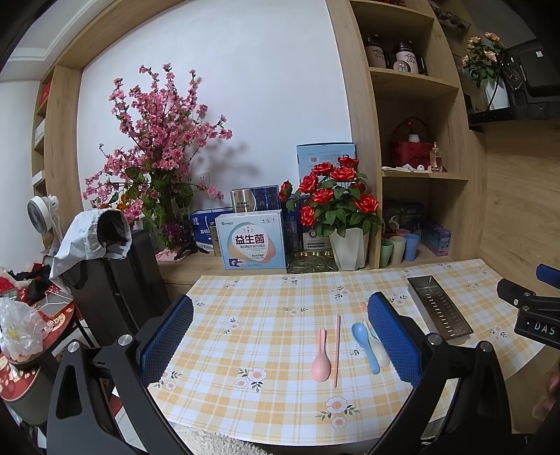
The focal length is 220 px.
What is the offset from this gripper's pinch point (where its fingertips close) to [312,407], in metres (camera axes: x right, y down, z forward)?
(0.060, 0.271, 0.152)

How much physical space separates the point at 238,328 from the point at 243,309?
0.286ft

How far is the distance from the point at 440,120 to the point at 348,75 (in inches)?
18.61

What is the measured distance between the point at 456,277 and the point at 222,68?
1463 millimetres

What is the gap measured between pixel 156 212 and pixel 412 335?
3.928 ft

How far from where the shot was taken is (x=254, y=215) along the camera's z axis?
2.743 ft

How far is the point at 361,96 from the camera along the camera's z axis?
64.2 centimetres

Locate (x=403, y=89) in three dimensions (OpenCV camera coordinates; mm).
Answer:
(516, -594, 630)

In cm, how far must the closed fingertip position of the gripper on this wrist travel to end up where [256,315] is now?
47.9

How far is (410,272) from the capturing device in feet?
2.198

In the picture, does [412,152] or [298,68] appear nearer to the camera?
[412,152]

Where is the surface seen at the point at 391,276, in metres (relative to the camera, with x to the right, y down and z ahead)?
(0.393, 0.153, 0.669)

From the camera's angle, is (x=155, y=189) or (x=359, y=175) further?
(x=155, y=189)

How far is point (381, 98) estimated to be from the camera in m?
0.811

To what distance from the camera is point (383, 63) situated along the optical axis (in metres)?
0.639

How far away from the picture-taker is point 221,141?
1042 mm

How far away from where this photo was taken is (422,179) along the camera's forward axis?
3.006 feet

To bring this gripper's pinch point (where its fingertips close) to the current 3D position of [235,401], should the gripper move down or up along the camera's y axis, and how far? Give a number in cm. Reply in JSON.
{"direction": "down", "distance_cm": 27.8}

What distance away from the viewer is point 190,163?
1.102m

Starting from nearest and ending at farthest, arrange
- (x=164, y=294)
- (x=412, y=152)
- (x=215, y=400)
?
(x=215, y=400)
(x=412, y=152)
(x=164, y=294)

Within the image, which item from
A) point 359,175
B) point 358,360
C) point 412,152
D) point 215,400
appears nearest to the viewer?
point 215,400

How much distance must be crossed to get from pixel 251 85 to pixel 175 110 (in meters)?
0.435

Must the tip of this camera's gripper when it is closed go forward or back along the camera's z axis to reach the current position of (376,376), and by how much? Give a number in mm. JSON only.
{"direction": "forward", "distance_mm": 190}

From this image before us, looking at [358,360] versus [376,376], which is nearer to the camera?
[376,376]

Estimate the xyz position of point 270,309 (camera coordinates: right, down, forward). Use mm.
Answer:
(-24, 219, 587)

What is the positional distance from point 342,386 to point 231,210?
92.1cm

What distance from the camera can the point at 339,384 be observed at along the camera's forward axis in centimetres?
32.2
